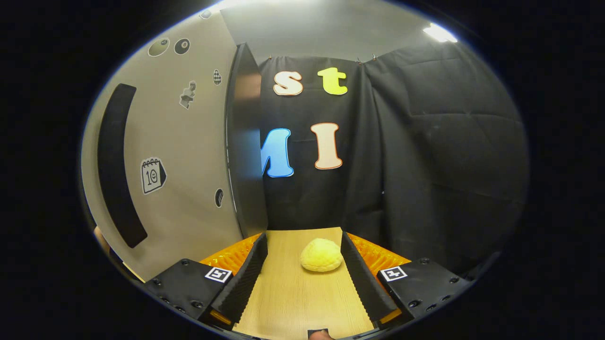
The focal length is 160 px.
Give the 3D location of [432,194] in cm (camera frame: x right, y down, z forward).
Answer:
(64.0, 11.6, 54.3)

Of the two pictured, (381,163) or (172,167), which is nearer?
(172,167)

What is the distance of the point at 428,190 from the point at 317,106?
0.804 m

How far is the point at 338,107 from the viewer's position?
0.817m

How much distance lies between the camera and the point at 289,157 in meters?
0.836

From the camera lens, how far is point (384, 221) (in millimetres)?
765

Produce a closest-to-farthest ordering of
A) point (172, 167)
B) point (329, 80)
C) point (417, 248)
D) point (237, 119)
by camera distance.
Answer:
1. point (172, 167)
2. point (237, 119)
3. point (417, 248)
4. point (329, 80)

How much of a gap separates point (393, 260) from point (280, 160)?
79.4 cm

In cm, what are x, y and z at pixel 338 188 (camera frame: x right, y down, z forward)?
(20.5, 9.6, 86.3)

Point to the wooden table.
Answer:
(293,298)

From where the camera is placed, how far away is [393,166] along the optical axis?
0.716 metres

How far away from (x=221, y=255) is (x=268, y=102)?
3.007 ft

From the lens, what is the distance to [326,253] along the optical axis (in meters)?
0.422

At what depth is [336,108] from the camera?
818 mm

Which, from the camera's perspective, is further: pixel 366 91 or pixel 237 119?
pixel 366 91

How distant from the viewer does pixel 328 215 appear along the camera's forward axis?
887mm

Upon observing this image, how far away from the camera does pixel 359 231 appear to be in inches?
33.82

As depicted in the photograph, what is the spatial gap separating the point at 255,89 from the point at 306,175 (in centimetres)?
57.1
